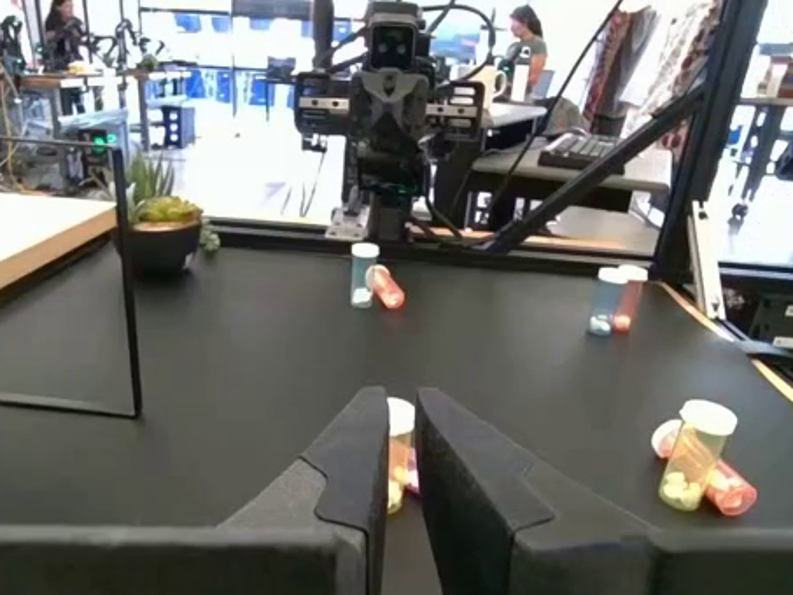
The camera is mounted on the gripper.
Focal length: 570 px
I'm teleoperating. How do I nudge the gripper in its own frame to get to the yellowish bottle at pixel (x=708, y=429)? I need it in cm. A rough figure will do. Right: 19 cm, then down: 11 cm, then forward: 17 cm.
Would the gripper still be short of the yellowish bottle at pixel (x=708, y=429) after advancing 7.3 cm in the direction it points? Yes.
